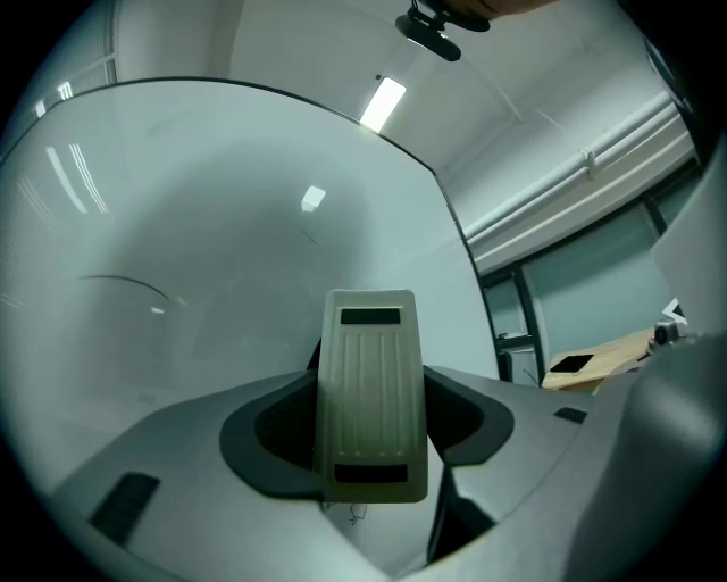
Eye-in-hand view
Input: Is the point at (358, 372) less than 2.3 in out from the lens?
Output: nope
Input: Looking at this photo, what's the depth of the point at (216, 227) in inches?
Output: 4.6 in
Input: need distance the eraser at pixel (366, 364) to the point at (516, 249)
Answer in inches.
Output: 79.5 in
